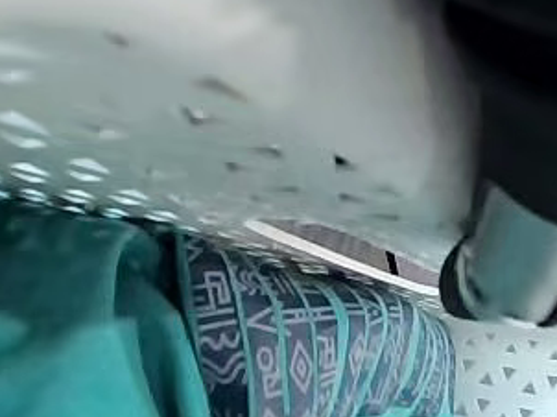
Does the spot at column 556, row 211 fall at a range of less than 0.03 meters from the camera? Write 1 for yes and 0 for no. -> 0
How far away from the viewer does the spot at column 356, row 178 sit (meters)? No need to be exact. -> 0.08 meters
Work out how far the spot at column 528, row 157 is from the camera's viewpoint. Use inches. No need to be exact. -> 3 inches
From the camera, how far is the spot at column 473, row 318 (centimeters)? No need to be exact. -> 13 centimeters
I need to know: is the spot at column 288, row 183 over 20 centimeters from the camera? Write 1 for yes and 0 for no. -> 0
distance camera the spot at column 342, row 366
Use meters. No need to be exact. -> 0.16 meters
